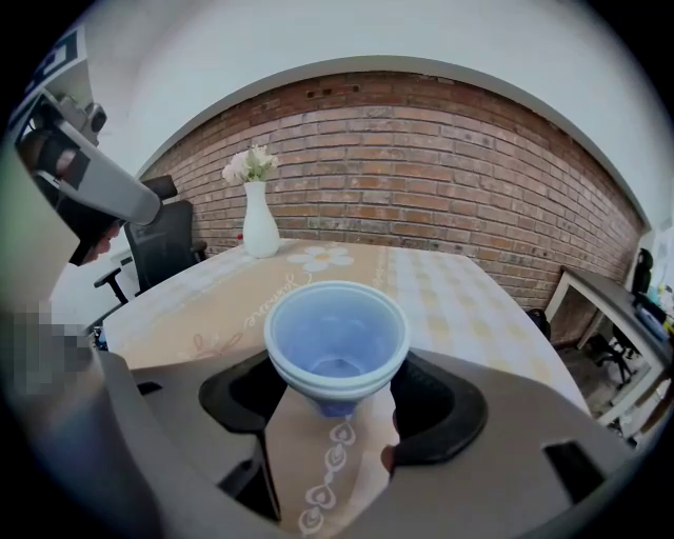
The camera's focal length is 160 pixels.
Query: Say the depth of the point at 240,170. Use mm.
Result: 318 mm
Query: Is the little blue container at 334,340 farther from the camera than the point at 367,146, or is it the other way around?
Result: The point at 367,146
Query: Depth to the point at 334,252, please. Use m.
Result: 0.470 m
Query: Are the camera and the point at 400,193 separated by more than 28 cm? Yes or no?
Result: Yes
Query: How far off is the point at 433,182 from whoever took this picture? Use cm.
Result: 52.9 cm
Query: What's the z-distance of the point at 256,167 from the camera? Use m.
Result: 0.326 m
